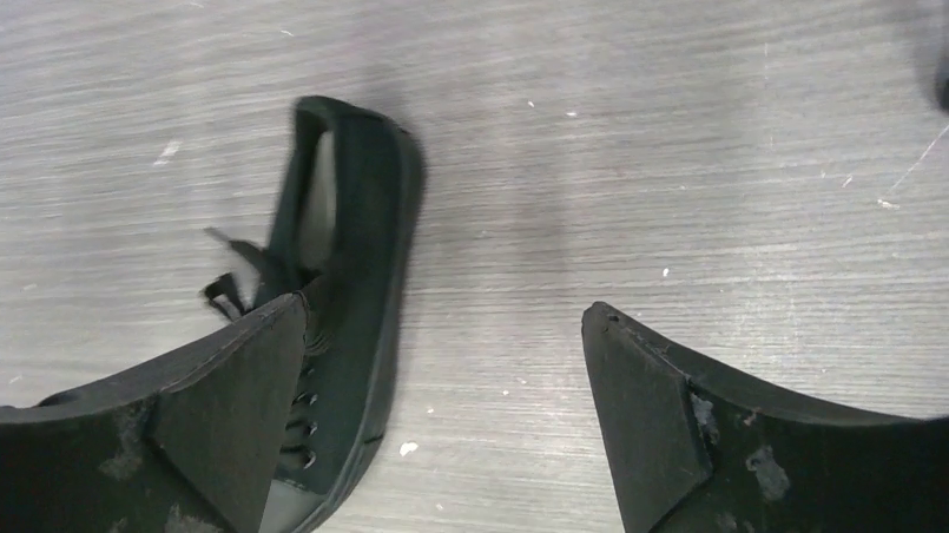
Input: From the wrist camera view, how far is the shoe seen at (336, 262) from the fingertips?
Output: Approximately 11.4 cm.
